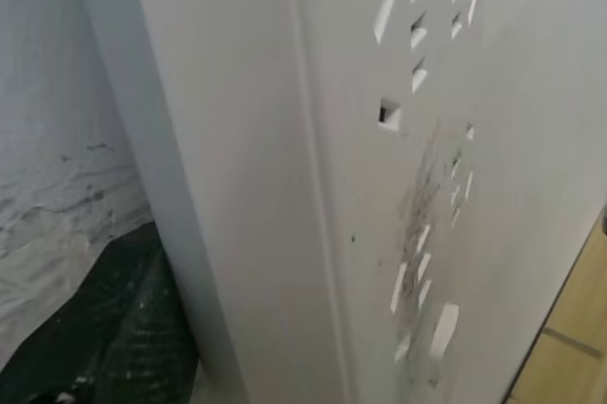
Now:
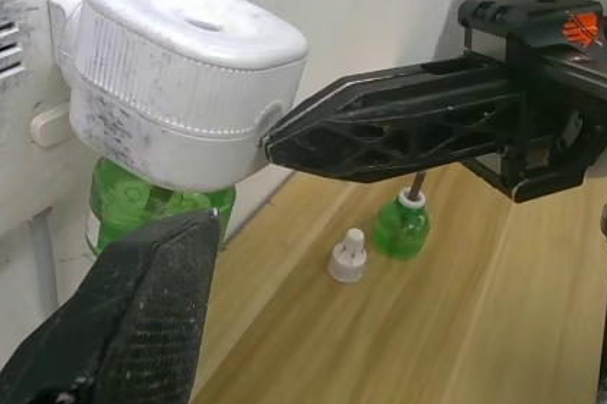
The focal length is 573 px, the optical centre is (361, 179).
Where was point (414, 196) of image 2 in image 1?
out of view
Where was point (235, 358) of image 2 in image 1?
out of view
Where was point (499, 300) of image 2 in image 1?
out of view
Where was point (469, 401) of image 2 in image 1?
out of view
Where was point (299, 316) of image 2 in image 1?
out of view
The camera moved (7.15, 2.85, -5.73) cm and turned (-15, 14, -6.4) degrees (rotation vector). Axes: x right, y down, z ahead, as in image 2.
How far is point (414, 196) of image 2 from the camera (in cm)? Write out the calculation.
Same point in image 1: out of view, so can't triangulate
Depth by eye ≈ 46.3 cm
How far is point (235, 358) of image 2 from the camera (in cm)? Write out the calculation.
Same point in image 1: out of view, so can't triangulate
Depth by eye ≈ 37.0 cm
